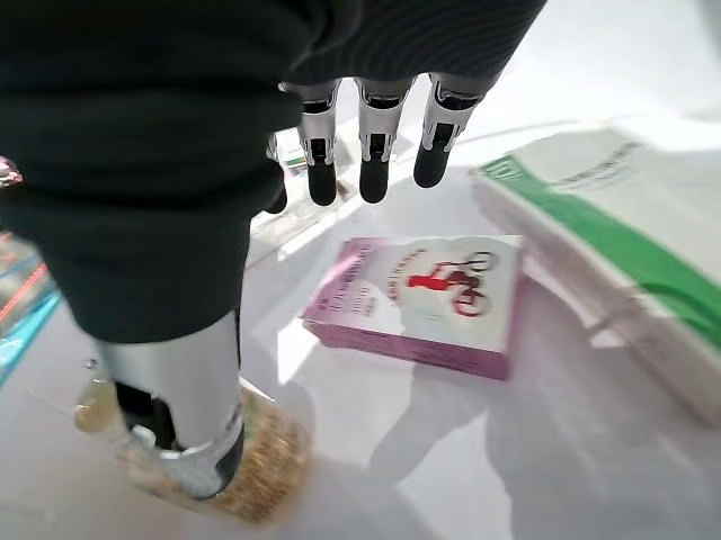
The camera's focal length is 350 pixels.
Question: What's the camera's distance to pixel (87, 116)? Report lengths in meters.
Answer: about 0.042 m

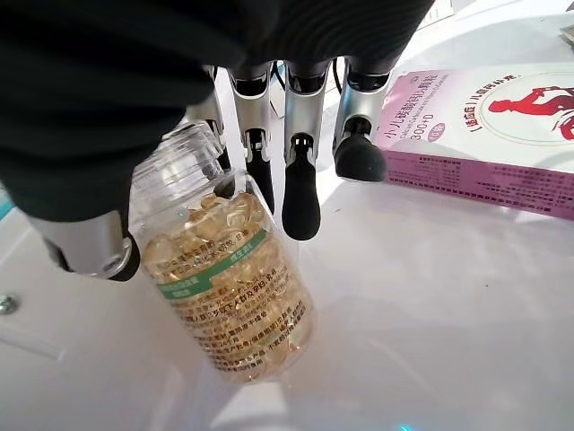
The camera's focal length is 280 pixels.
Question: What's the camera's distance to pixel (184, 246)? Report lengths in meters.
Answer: about 0.087 m

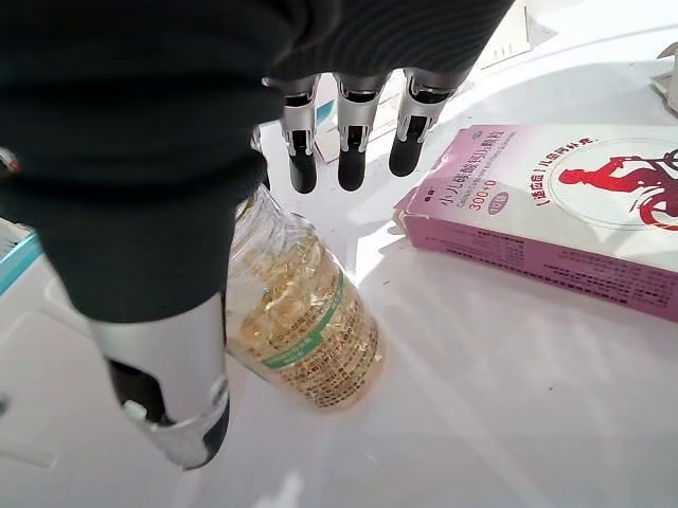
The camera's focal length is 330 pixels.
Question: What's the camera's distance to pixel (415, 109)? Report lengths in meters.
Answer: about 0.130 m

